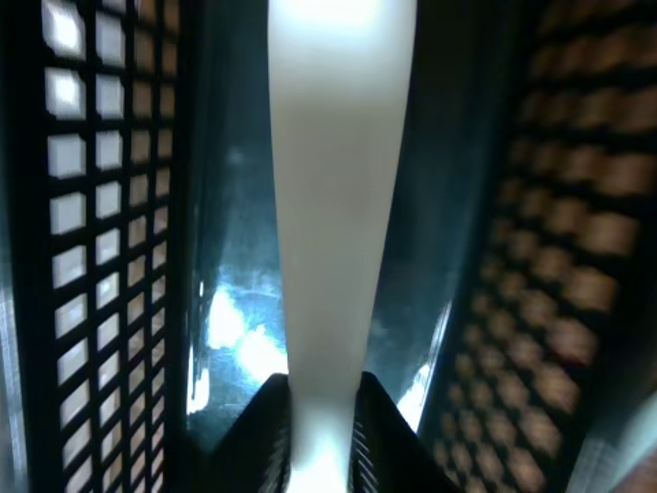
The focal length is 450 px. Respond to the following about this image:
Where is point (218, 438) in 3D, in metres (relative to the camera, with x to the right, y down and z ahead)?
(-0.046, 0.081, 0.186)

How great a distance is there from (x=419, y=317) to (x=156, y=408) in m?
0.103

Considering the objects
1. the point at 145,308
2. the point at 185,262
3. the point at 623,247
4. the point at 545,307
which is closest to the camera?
the point at 623,247

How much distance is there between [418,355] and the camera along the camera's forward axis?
0.175 metres

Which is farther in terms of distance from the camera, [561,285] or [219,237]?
[219,237]

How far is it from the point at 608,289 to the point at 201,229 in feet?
0.406

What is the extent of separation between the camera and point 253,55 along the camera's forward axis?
142mm

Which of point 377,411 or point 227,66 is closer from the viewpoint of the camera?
point 377,411

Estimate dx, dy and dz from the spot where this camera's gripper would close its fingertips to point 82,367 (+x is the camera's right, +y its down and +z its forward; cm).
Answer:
(-5.9, -0.4, 1.5)

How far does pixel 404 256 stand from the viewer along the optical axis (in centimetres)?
16.3

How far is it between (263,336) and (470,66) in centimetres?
12.0

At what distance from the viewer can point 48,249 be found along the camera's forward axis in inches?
3.55

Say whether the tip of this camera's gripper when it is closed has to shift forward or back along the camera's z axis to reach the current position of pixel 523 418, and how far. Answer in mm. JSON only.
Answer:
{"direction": "forward", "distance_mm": 26}

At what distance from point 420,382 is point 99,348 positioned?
0.119 metres

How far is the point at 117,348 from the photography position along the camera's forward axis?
0.411ft

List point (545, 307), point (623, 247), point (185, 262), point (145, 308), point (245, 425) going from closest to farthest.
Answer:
1. point (245, 425)
2. point (623, 247)
3. point (545, 307)
4. point (145, 308)
5. point (185, 262)

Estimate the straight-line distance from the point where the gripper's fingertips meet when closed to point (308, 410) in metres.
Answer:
0.002

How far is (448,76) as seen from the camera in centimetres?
14.5

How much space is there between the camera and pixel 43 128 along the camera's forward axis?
83mm

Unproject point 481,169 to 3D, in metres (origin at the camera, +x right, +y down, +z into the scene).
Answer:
(0.052, -0.027, 0.153)

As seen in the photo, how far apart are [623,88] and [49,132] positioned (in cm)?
12.0

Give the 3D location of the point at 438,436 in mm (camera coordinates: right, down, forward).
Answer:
(42, 73, 171)

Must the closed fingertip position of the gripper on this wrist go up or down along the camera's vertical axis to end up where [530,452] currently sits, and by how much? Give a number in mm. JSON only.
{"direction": "down", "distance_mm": 19}

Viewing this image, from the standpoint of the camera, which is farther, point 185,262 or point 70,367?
point 185,262

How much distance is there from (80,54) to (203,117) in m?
0.059

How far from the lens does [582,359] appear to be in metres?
0.101

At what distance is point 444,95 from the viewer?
147mm
